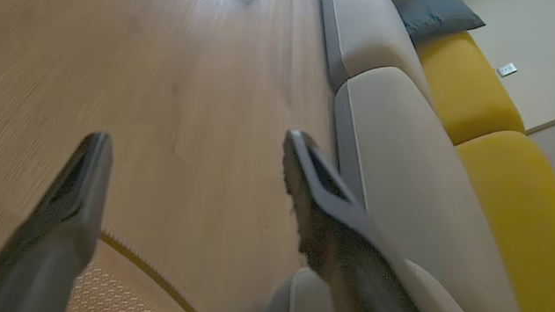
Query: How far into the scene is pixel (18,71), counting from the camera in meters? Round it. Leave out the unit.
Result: 0.6
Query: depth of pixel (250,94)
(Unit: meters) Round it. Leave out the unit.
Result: 1.3
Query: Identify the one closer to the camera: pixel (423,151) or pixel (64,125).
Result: pixel (64,125)
